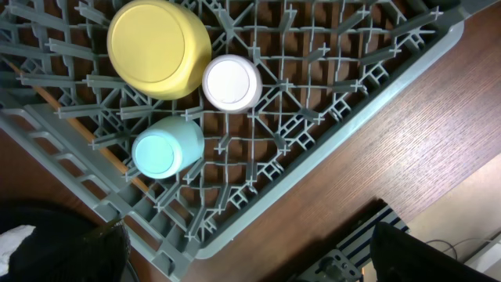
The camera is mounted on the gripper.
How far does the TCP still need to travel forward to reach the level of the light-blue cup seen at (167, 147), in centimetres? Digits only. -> 17.7
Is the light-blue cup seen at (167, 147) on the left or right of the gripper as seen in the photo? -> left
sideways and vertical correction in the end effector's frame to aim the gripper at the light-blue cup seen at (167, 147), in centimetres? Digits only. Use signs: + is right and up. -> [-8.9, -5.1]
